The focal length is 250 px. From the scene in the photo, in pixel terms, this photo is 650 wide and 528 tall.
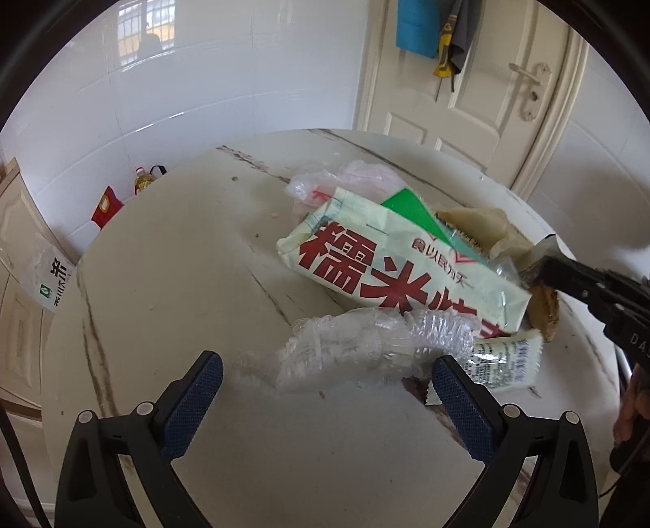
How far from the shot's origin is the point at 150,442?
0.155 ft

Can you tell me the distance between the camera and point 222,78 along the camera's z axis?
73.9cm

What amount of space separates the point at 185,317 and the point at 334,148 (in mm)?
273

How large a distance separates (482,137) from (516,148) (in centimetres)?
15.5

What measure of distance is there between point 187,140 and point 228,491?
47.66 inches

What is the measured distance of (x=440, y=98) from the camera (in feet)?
2.598

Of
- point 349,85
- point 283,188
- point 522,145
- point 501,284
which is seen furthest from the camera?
point 349,85

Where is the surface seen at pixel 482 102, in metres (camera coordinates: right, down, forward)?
(0.577, -0.686, 0.650)

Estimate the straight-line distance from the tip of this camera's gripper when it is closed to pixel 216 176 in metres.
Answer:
0.229

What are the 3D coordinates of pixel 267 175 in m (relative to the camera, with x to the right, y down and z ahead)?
(-0.065, -0.117, 0.251)

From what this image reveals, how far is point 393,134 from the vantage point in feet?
3.685

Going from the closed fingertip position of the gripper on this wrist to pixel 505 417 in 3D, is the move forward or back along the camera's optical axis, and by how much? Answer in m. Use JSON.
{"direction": "back", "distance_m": 0.071}

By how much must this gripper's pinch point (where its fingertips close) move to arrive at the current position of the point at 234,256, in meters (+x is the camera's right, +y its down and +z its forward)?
(-0.070, -0.056, 0.051)

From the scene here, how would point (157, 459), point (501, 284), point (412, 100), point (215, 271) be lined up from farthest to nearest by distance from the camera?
point (412, 100), point (215, 271), point (501, 284), point (157, 459)

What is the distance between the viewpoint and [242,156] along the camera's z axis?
277mm

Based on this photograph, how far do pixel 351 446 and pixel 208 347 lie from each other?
0.323ft

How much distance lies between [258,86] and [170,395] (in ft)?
4.065

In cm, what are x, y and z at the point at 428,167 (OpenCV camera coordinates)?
(13.6, -15.9, 30.4)

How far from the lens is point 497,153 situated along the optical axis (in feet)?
2.361

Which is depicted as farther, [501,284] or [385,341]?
[501,284]

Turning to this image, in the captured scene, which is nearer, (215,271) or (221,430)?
(221,430)

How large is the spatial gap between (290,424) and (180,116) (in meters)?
1.169

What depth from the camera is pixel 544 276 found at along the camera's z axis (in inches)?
5.71

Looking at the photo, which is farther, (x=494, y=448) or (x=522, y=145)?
(x=522, y=145)

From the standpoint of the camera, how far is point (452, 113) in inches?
31.08

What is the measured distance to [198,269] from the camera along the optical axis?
0.564 ft

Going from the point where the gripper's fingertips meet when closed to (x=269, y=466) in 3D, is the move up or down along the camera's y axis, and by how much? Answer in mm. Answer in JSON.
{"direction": "down", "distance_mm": 56}
